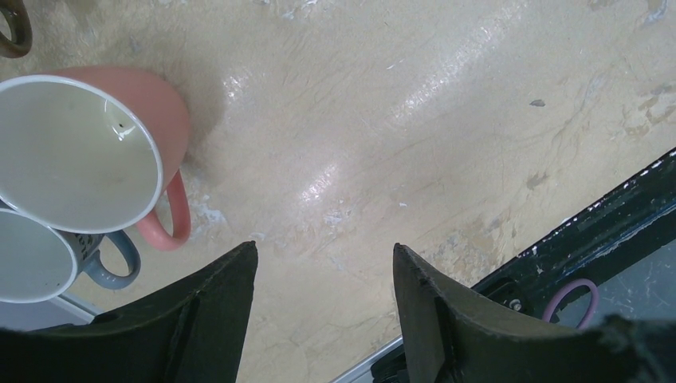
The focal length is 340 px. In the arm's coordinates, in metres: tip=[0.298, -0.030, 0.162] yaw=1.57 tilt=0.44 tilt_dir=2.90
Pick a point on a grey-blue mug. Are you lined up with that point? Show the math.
Grey-blue mug: at (32, 263)
Going straight down, the gripper lands at: (312, 149)
Gap right in the picture: about -0.179 m
Gap up in the picture: about -0.045 m
Picture right, in the arm's axes = (cos(yaw), sin(yaw)) = (cos(1.57), sin(1.57)) = (0.001, 1.000)
Picture up, in the arm's axes = (-sin(yaw), cos(yaw)) = (-1.000, 0.001)
Move = gap right * picture right + gap up * picture up = -0.179 * (0.001, 1.000) + (-0.045) * (-1.000, 0.001) = (0.045, -0.179) m
New position = tip + move = (0.298, -0.030) + (0.045, -0.179) = (0.343, -0.209) m
Length of the move = sqrt(0.045^2 + (-0.179)^2) = 0.185 m
Lined up (within 0.02 m)? 0.185 >= 0.02, so no
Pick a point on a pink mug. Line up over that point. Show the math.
Pink mug: at (88, 148)
Going straight down, the gripper lands at: (312, 149)
Gap right in the picture: about -0.144 m
Gap up in the picture: about 0.020 m
Picture right, in the arm's axes = (cos(yaw), sin(yaw)) = (cos(1.57), sin(1.57)) = (0.001, 1.000)
Picture up, in the arm's axes = (-sin(yaw), cos(yaw)) = (-1.000, 0.001)
Move = gap right * picture right + gap up * picture up = -0.144 * (0.001, 1.000) + 0.020 * (-1.000, 0.001) = (-0.020, -0.144) m
New position = tip + move = (0.298, -0.030) + (-0.020, -0.144) = (0.278, -0.174) m
Length of the move = sqrt((-0.020)^2 + (-0.144)^2) = 0.145 m
Lined up before the move (within 0.02 m)? 0.145 >= 0.02, so no
